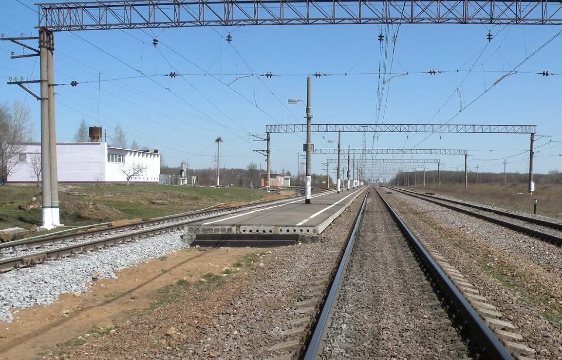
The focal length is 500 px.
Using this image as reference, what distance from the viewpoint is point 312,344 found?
5441mm

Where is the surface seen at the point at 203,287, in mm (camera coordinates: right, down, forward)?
(-1536, 2137, 9920)

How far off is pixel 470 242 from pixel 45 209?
54.0 ft

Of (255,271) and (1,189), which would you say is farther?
(1,189)

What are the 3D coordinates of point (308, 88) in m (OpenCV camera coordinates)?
(1.72, -5.85, 31.81)

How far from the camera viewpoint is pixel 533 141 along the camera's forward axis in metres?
52.8

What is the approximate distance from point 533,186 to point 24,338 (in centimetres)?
5245

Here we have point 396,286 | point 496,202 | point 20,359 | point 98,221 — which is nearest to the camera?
point 20,359

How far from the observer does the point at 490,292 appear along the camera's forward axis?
8.69 m

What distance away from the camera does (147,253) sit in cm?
1388

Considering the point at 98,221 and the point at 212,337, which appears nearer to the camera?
the point at 212,337

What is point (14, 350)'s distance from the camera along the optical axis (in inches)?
241

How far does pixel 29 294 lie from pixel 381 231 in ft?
46.5

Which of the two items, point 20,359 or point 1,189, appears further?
point 1,189

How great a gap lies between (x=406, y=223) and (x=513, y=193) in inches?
1620

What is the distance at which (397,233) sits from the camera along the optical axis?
62.5 ft

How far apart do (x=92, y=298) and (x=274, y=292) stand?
3.36 metres

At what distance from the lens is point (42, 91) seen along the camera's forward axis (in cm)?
2091

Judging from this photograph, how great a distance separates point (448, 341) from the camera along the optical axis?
5.89 m

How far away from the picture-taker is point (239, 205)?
1478 inches

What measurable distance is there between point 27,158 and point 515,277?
67658 mm

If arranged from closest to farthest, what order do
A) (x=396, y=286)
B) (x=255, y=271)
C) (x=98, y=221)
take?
(x=396, y=286) → (x=255, y=271) → (x=98, y=221)

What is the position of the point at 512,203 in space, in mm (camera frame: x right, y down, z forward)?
(22250, 2278, 48171)
